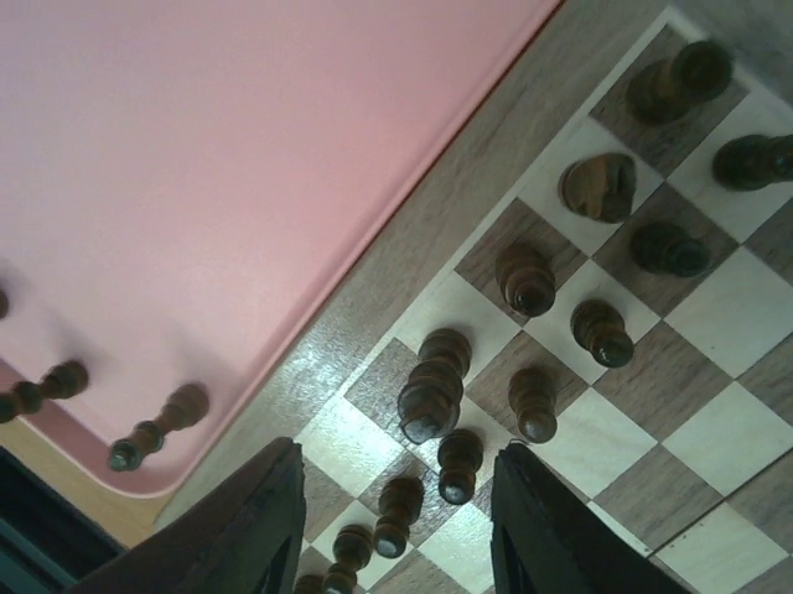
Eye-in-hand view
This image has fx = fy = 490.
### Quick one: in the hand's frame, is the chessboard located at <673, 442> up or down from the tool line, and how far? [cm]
down: 4.0 centimetres

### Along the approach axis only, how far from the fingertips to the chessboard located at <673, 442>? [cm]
5.2 centimetres

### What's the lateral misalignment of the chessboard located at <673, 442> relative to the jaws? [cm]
right: 8.9 centimetres

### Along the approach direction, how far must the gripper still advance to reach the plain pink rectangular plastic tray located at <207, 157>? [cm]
12.1 centimetres

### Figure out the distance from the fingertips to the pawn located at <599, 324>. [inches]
2.9 inches

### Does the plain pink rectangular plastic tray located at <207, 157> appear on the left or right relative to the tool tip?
left

